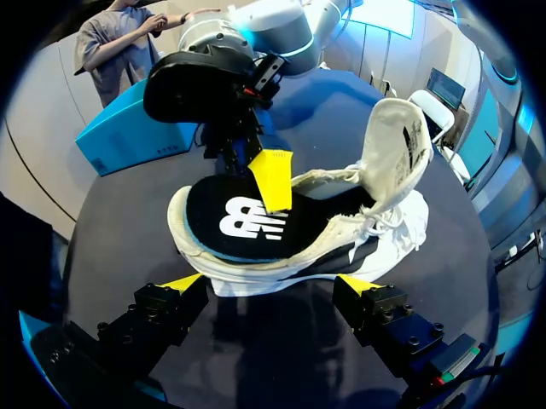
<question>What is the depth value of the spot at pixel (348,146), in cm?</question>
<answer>31.1 centimetres.</answer>
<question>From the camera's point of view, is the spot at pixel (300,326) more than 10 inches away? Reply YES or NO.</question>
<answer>NO.</answer>
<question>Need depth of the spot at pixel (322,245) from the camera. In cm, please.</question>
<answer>11.4 centimetres.</answer>
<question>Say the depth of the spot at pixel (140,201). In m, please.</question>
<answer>0.261 metres.</answer>
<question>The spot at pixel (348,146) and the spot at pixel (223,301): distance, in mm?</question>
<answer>330 millimetres.</answer>
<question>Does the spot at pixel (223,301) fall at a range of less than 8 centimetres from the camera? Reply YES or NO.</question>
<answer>NO.</answer>
